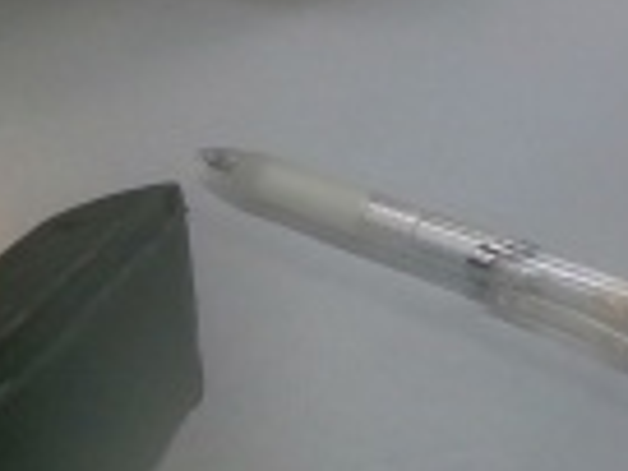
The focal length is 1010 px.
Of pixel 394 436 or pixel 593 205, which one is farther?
pixel 593 205

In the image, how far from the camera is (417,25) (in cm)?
30.6

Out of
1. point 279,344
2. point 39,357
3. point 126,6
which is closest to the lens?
point 39,357

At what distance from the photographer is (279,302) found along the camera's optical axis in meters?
0.225

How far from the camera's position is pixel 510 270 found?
208mm

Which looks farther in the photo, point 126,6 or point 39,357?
point 126,6

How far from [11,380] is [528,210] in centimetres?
17.8

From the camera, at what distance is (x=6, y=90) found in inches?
12.52

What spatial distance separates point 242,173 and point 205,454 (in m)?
0.082

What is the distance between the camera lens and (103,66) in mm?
320

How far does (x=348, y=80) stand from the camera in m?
0.289

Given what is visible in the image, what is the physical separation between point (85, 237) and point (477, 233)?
0.480 feet

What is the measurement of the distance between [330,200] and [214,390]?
0.177 ft

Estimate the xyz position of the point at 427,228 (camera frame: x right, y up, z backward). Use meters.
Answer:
(0.025, 0.001, -0.223)

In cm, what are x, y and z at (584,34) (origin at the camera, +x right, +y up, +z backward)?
(7.9, 5.9, -28.6)

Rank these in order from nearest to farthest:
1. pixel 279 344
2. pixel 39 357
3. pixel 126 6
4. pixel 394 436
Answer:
pixel 39 357 → pixel 394 436 → pixel 279 344 → pixel 126 6

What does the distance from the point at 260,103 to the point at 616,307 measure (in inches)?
5.09

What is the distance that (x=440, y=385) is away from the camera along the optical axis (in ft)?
0.647

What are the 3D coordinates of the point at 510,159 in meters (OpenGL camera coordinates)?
(0.049, 0.019, -0.247)

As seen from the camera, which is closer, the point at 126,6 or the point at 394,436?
the point at 394,436

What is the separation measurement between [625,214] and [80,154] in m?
0.145

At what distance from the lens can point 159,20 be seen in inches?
13.27

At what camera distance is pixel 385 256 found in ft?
0.743
